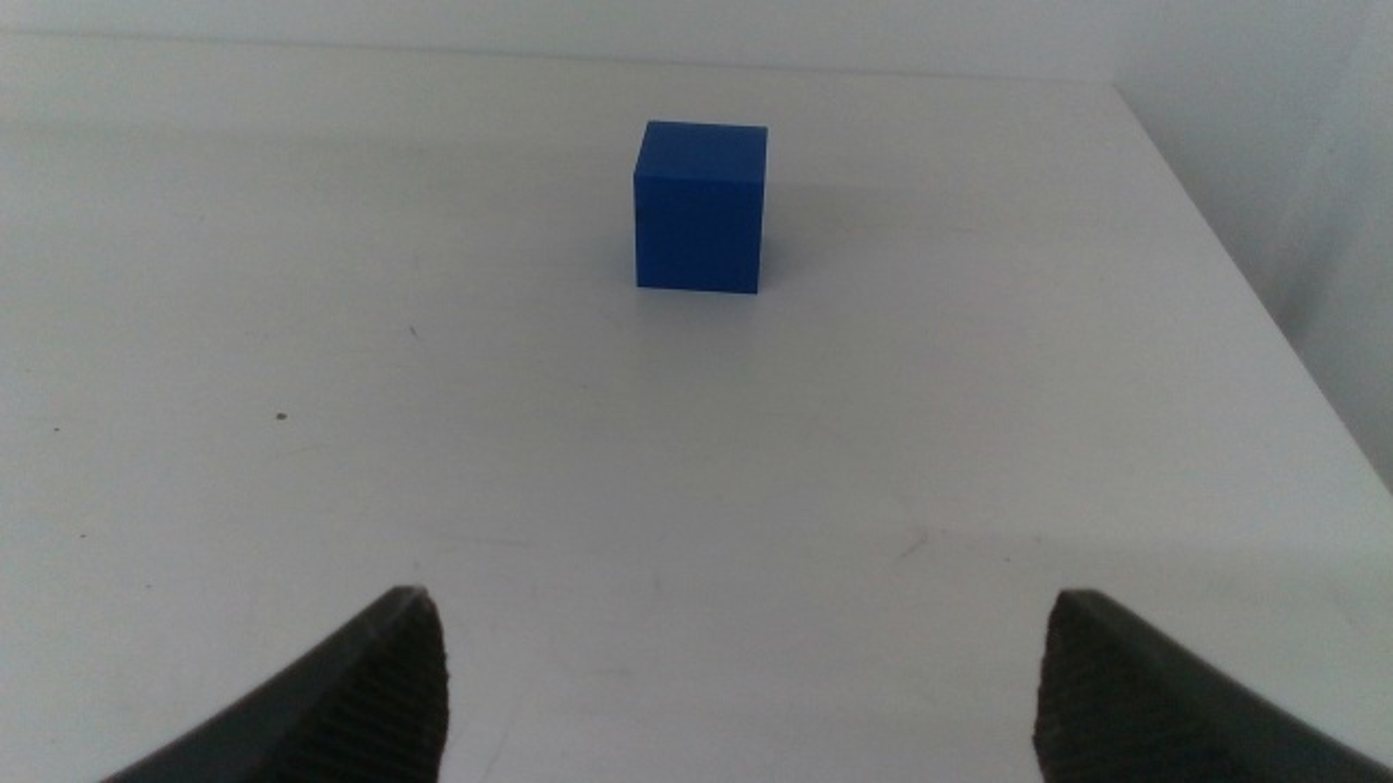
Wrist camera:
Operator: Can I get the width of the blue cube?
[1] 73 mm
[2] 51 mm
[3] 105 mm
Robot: 2
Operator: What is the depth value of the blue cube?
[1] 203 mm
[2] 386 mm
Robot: 2
